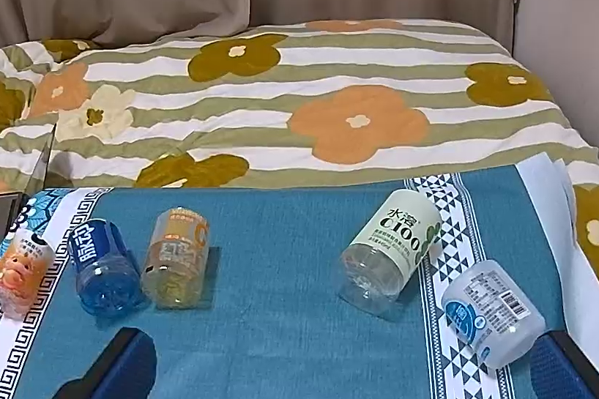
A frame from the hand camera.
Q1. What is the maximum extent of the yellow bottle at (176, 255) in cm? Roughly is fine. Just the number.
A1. 10

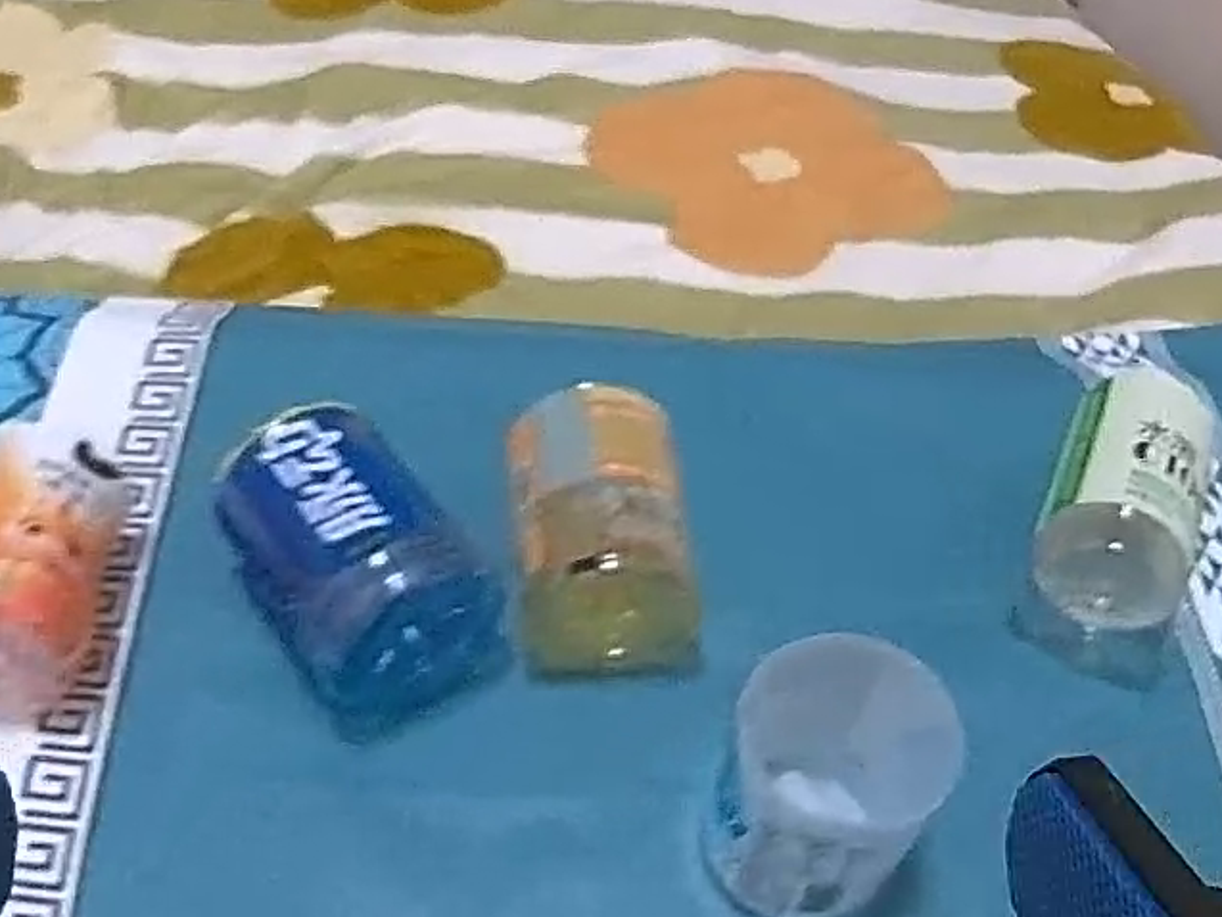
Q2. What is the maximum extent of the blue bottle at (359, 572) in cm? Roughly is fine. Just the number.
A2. 10

